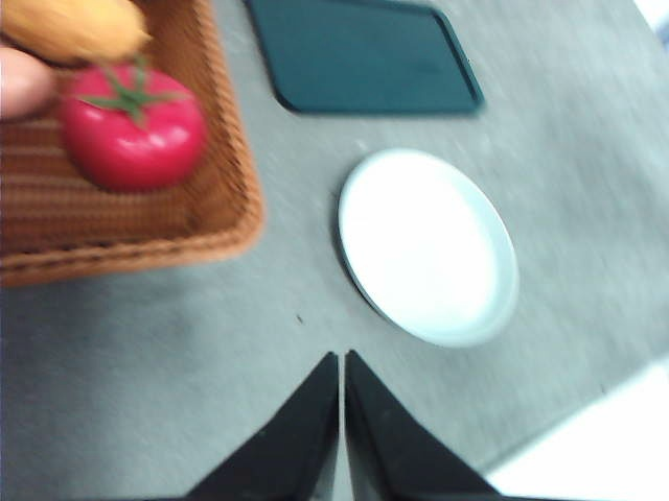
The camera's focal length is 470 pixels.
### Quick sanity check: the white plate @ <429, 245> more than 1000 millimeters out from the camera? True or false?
false

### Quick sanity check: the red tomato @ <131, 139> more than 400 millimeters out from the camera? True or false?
false

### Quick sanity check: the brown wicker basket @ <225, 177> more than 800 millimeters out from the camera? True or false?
false

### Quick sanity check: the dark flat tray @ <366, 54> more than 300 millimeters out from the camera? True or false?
true

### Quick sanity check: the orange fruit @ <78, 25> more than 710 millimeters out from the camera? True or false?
false

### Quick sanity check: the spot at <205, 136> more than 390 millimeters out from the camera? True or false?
false

